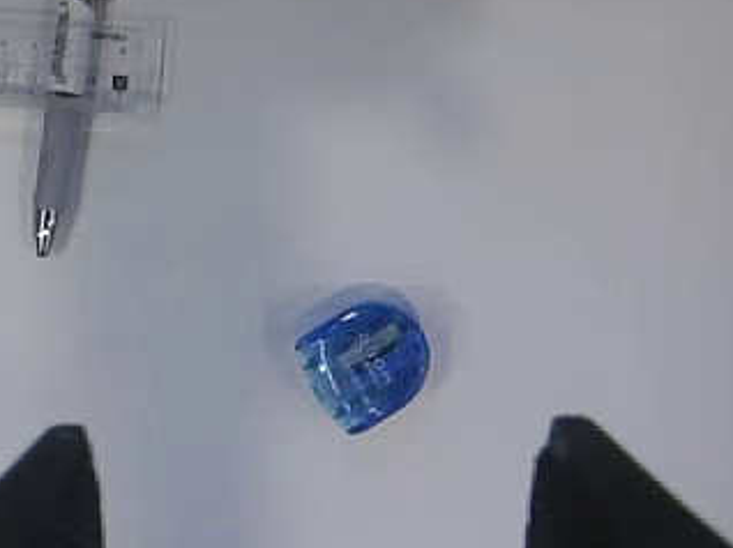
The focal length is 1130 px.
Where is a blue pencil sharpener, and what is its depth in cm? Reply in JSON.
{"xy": [367, 358], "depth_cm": 36.3}
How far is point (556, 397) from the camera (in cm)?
37.4
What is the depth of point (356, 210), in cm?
38.1
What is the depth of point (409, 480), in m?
0.38
